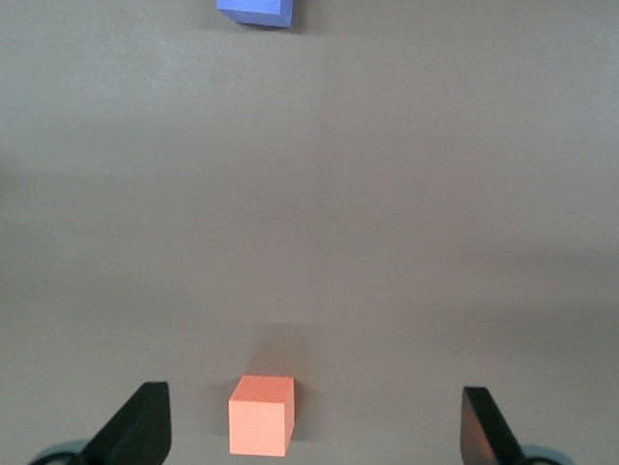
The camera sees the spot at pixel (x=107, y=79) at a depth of 54.9 centimeters.
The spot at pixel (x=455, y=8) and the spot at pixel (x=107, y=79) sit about 37.4 centimeters from each other.
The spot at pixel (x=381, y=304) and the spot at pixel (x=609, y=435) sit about 31.1 centimeters from each other.
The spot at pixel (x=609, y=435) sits 55.9 centimeters from the camera.
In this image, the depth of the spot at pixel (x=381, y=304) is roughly 56.2 centimeters.
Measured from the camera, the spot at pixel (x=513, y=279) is 53.7 centimeters away.
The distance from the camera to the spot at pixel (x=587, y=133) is 49.5 centimeters.
